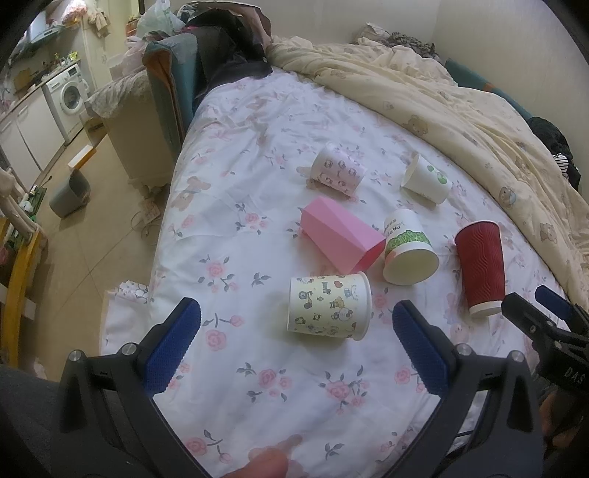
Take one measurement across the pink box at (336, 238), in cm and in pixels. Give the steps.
Actual size: about 5.5 cm
Edges: (325, 254), (353, 215)
Apparent size = sqrt((353 - 325)^2 + (254 - 215)^2) = 48 px
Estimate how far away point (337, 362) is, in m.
0.206
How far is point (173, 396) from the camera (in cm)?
14.5
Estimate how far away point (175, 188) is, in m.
0.311
